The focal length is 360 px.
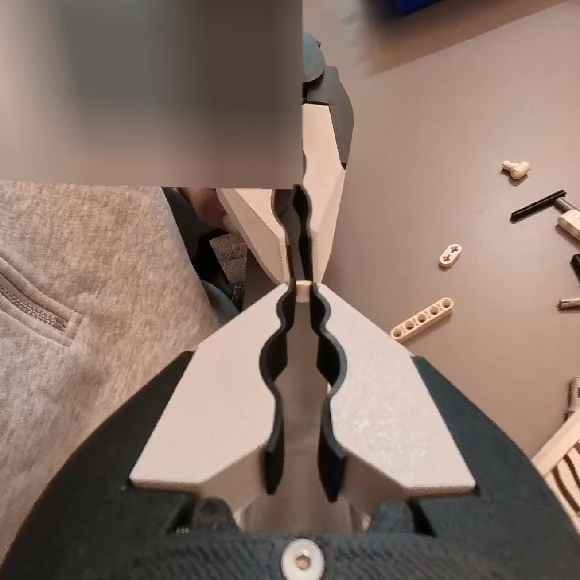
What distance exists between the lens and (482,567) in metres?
0.045

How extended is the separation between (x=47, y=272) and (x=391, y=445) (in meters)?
0.197

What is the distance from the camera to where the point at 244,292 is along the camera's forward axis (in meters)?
0.269

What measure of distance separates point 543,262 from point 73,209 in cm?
26.7

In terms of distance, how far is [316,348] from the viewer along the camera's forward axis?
223 millimetres

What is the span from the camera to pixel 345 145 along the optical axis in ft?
0.611

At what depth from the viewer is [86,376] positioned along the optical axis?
0.197 meters

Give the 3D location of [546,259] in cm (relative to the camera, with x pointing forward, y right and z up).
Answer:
(19.6, 14.5, 1.6)

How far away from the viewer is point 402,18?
0.364 meters

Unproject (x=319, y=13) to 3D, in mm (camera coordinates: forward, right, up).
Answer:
(429, 35, 310)

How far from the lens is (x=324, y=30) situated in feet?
1.334

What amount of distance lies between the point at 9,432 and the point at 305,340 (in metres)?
0.154

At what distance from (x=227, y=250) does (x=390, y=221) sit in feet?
0.502

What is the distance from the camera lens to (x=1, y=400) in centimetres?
16.1

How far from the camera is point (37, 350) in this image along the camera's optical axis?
18.0 centimetres

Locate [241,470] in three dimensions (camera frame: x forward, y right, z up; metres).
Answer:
(0.065, -0.009, -0.034)
